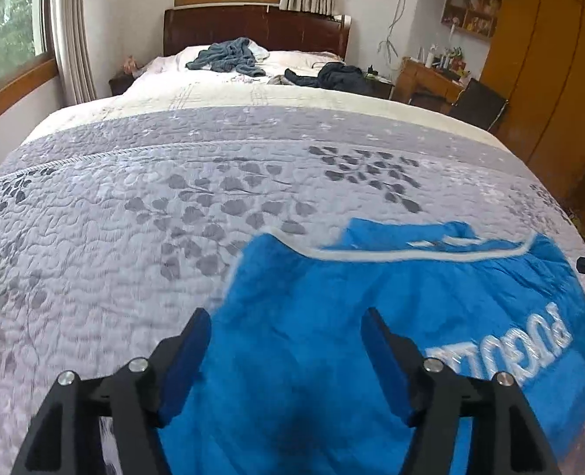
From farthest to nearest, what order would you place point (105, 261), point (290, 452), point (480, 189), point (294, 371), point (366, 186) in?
1. point (480, 189)
2. point (366, 186)
3. point (105, 261)
4. point (294, 371)
5. point (290, 452)

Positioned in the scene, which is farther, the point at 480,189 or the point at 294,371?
the point at 480,189

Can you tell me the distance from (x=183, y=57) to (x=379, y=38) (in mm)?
1983

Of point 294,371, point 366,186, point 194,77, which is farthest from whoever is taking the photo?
point 194,77

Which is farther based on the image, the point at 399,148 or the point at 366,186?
the point at 399,148

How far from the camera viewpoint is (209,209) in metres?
0.295

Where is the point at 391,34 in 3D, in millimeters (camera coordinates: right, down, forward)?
(1079, -2223, 2205)

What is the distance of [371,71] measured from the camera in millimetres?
2336

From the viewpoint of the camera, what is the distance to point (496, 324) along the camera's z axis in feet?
0.603

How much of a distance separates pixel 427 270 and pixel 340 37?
9.250 feet

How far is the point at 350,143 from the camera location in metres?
0.443

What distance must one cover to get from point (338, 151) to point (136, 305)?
35.7cm

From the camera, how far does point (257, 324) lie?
0.513 ft

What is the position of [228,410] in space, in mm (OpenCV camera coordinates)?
(-33, 90, 119)

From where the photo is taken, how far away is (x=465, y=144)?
1.902 feet

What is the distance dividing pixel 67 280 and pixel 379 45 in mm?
3207

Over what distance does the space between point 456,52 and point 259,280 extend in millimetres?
3496

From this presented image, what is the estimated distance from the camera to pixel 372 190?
14.17 inches

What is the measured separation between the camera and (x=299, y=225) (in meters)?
0.294

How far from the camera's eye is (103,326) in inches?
7.27

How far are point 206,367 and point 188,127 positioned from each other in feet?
1.344

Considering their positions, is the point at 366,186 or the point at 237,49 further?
the point at 237,49

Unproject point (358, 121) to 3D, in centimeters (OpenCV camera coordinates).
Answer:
(13.6, -24.2, 51.8)
